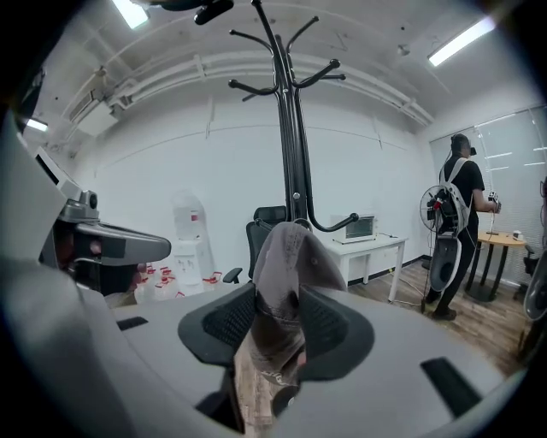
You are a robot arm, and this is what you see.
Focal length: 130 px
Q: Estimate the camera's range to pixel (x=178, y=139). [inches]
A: Approx. 52.3 in
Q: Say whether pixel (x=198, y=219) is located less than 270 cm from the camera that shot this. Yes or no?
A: Yes
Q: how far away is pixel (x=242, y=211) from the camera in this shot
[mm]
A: Approx. 1490 mm
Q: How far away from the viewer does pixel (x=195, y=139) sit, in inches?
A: Approx. 53.6 in
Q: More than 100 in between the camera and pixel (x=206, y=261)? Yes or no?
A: No
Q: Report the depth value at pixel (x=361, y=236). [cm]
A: Approx. 114.6 cm
